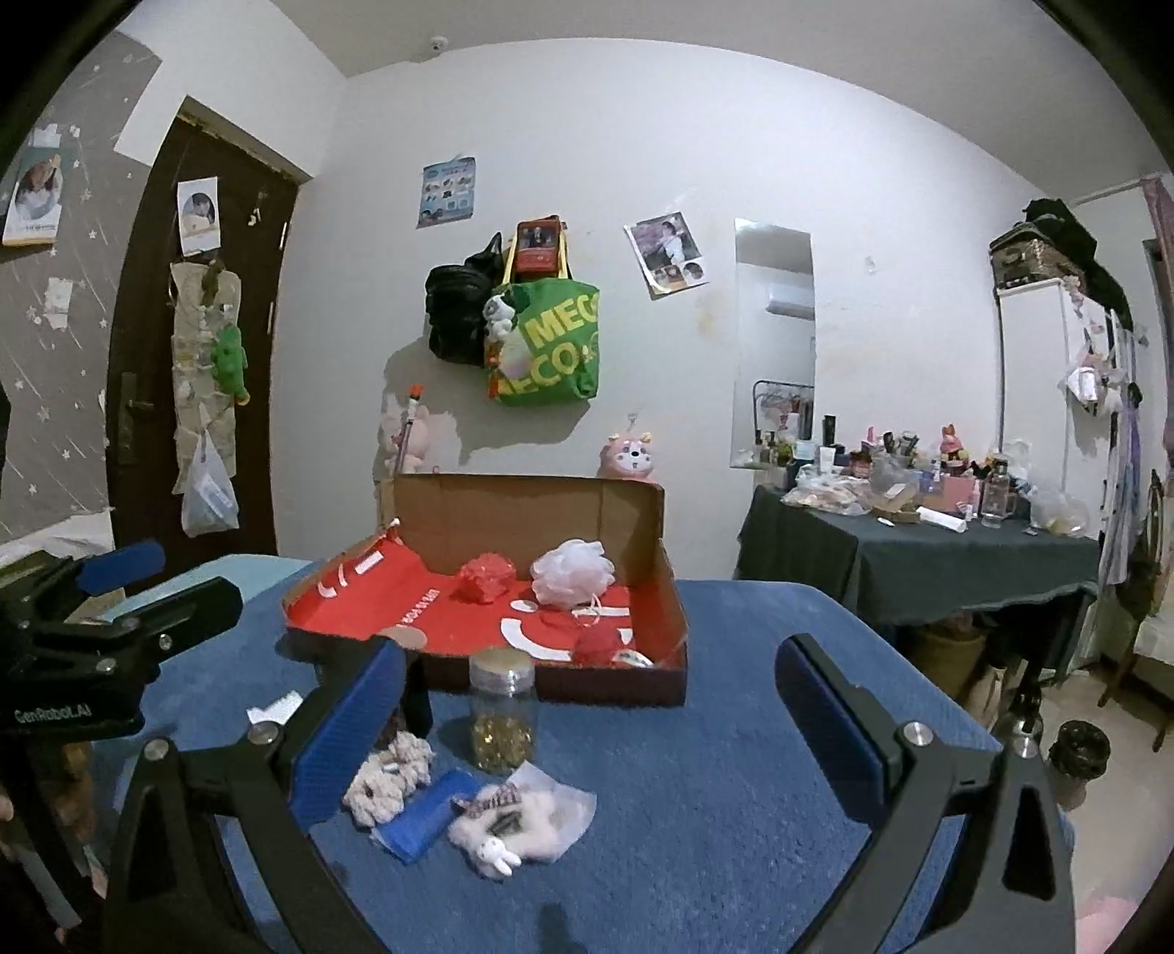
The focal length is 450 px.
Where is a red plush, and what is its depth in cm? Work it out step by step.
Position in the image: (486, 574)
Opposite edges: (469, 600), (500, 555)
Size in the image = √((500 - 469)² + (600 - 555)²) = 55 px
Real size ≈ 6.3 cm
Depth = focal length · real size / size in the image = 450 · 6.3 / 55 = 51.5 cm
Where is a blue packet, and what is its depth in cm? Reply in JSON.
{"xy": [430, 813], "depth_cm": 19.4}
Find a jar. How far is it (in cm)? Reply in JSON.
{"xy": [503, 704], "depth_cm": 24.4}
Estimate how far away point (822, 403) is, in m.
1.36
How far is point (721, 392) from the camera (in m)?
1.37
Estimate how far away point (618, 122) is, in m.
1.18
